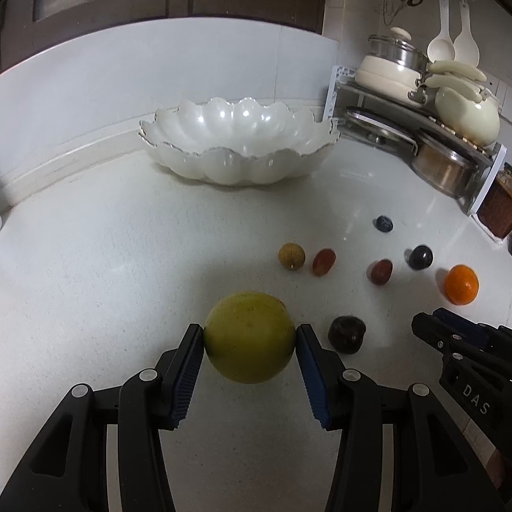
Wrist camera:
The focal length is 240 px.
Q: Tell me how wide the yellow-green fruit at (x=248, y=331) is.
A: 41 millimeters
Q: Out of the brown fruit at (x=325, y=258) and the yellow-green fruit at (x=248, y=331), which one is the farther away?
A: the brown fruit
Q: Compute the norm of the vector from the brown fruit at (x=325, y=258) to the scalloped white bowl at (x=216, y=148).
A: 143 millimeters
